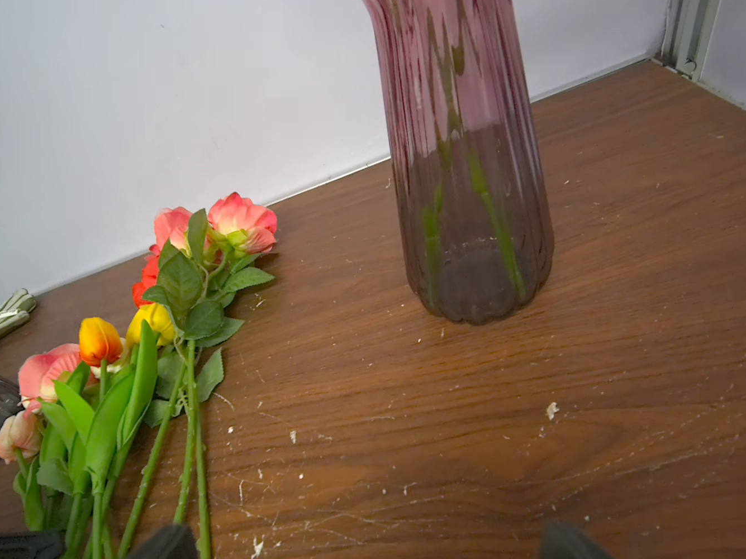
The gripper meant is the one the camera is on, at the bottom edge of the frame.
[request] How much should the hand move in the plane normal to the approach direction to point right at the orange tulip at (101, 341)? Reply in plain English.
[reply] The alignment correction needed for the orange tulip at (101, 341) in the gripper frame is 0.231 meters to the left and 0.077 meters down.
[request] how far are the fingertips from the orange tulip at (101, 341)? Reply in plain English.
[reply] The fingertips are 0.346 meters from the orange tulip at (101, 341).
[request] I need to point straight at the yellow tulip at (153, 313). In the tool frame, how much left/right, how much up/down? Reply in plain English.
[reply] Aligning the claw with the yellow tulip at (153, 313) in the gripper's own frame takes 0.188 meters to the left and 0.060 meters down.
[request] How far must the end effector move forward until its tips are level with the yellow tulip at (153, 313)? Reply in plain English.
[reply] About 0.269 meters.
